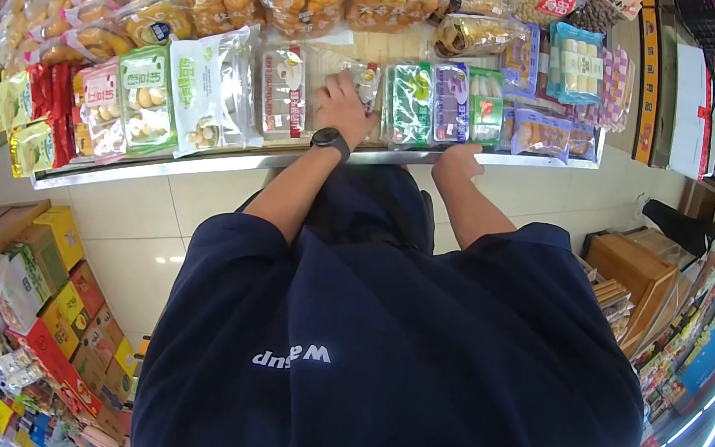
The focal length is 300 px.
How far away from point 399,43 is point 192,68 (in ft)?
1.29

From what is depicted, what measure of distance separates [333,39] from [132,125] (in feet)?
1.31

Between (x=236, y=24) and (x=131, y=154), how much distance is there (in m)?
0.29

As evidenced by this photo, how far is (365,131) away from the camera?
0.52 metres

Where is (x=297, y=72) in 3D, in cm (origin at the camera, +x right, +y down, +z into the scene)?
(-10.6, -26.6, 47.8)

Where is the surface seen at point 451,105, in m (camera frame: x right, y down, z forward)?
(0.185, -0.229, 0.537)

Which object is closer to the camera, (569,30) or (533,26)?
(569,30)

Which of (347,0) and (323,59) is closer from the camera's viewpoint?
(347,0)

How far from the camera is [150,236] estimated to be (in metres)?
1.37

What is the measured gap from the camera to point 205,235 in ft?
1.03

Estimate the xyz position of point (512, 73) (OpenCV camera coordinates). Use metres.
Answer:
(0.333, -0.313, 0.523)

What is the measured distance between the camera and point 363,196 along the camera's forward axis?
444 mm

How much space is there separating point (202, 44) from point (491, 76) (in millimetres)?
537

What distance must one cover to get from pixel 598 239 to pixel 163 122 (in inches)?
100.38

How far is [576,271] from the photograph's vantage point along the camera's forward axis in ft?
0.87

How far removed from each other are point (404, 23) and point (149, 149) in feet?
1.64

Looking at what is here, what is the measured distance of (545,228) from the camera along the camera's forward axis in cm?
31.2

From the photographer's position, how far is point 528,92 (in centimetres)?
54.8

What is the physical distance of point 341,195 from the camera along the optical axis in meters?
0.44

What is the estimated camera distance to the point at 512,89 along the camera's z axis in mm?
543
